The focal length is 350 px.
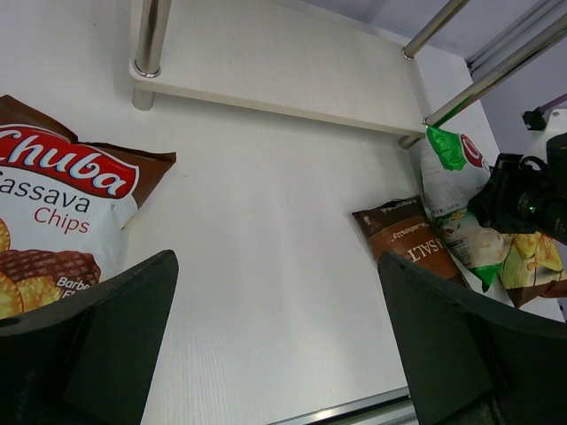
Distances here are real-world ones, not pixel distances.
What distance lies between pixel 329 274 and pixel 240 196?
16.2 cm

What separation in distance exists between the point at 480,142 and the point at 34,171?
82.7 cm

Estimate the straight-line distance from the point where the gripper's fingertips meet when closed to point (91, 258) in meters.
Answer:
0.22

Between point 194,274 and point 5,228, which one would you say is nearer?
point 5,228

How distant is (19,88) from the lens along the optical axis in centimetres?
38.9

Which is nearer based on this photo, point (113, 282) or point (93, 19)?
point (113, 282)

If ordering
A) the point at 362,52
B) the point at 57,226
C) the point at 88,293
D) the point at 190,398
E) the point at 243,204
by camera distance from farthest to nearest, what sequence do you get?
the point at 362,52
the point at 243,204
the point at 190,398
the point at 57,226
the point at 88,293

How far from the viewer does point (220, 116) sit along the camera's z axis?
49.3cm

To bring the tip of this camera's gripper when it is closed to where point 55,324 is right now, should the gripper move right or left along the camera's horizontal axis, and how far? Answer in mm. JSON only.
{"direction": "left", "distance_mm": 45}

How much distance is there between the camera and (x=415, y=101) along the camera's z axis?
1.989ft

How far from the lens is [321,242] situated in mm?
491

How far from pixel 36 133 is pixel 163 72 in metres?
0.15

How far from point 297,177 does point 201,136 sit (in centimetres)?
14.8

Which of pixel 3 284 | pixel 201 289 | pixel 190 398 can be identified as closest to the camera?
pixel 3 284

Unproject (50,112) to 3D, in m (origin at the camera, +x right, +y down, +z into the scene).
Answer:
(-0.270, -0.119, 0.393)

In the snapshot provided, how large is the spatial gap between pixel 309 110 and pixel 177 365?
1.179ft

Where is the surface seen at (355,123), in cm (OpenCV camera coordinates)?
(10.9, -14.1, 52.8)

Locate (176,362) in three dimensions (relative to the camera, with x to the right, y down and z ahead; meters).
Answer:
(-0.113, 0.154, 0.359)

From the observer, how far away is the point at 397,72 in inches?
24.14

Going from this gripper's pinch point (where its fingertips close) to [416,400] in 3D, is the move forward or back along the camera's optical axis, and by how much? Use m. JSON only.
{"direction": "back", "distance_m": 0.038}

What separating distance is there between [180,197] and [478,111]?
0.75 m

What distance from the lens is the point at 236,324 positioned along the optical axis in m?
0.40

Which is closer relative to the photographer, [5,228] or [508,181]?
[5,228]

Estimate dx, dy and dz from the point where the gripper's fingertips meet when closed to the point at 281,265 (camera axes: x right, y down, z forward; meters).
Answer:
(-0.003, 0.045, 0.301)

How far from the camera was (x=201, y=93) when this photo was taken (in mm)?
418

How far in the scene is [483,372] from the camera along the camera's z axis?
0.07m

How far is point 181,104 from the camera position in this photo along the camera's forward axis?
47.2 cm
